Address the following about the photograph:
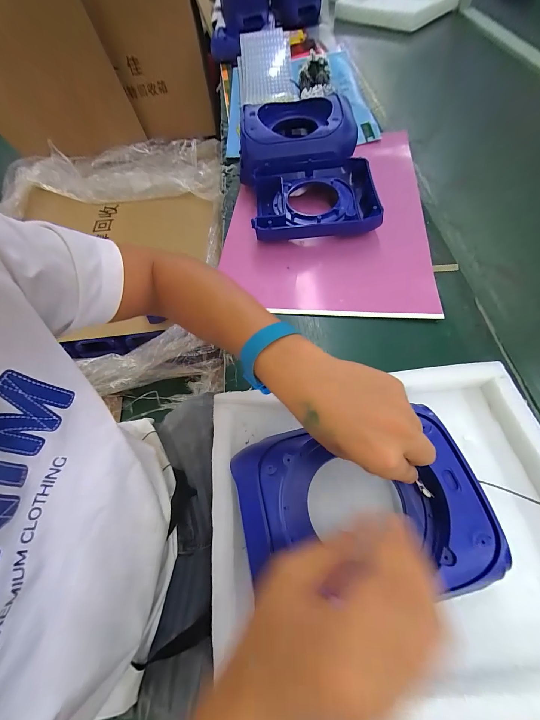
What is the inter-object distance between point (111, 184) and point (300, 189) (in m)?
1.295

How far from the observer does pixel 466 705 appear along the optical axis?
0.209 metres

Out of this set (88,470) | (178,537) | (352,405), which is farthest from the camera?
(178,537)

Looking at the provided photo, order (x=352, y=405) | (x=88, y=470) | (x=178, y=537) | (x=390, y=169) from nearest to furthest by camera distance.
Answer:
(x=352, y=405), (x=88, y=470), (x=178, y=537), (x=390, y=169)

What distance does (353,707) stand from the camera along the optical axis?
146mm

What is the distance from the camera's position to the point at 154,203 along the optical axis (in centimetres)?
138.5

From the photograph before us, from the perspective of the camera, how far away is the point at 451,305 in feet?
1.408

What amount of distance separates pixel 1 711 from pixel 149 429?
30.6cm

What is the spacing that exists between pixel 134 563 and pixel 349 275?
0.499 metres

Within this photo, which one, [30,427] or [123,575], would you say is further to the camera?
[123,575]

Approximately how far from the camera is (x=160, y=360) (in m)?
0.931

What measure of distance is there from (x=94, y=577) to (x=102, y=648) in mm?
64

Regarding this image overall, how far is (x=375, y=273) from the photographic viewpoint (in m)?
0.457

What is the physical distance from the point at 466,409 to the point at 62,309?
450 millimetres

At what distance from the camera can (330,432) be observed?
0.700ft

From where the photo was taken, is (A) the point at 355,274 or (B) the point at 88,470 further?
(A) the point at 355,274

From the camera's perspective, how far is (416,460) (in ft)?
0.737

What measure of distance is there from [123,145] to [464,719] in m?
2.213

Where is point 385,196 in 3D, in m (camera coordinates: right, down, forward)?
(0.223, -0.316, 0.532)

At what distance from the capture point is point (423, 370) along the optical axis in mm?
340

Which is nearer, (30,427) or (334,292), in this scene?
(30,427)

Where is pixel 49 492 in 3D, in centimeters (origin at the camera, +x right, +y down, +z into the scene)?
(-21.1, 12.7, 26.4)

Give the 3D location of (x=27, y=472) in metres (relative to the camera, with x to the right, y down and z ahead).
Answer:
(-0.217, 0.101, 0.248)
